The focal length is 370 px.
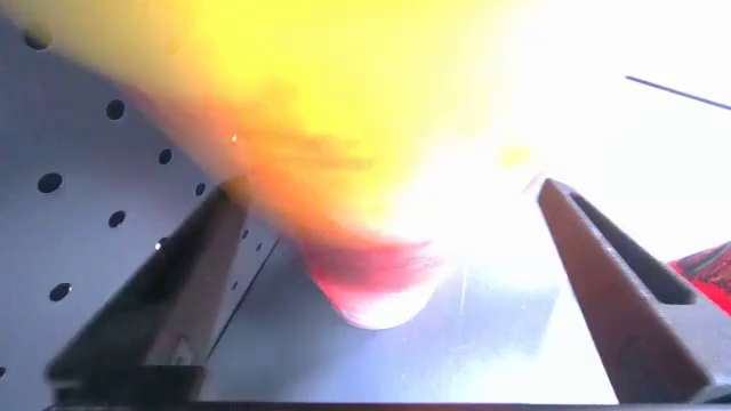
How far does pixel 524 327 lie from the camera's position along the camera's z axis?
0.636 ft

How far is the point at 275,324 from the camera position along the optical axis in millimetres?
195

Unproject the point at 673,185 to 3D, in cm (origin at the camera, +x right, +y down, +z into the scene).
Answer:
(18.9, -1.5, 22.8)

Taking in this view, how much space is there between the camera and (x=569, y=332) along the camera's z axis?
19.2 cm

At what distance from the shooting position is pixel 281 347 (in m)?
0.190

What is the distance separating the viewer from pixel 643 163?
9.24 inches

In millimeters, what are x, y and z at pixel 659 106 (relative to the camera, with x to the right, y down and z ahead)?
(201, -70, 254)

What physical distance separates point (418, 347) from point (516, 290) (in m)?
0.062

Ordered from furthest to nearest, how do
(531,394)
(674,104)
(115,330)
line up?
(674,104) > (531,394) > (115,330)

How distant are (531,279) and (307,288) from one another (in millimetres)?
122

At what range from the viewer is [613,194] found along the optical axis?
22.6 cm

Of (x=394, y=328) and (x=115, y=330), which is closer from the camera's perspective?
(x=115, y=330)

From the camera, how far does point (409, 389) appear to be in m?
0.181

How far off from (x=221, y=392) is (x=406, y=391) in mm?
90

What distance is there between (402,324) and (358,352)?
1.05 inches

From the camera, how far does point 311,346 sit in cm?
19.1

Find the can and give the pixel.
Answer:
(367, 274)

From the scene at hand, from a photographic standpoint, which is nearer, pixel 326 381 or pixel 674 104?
pixel 326 381
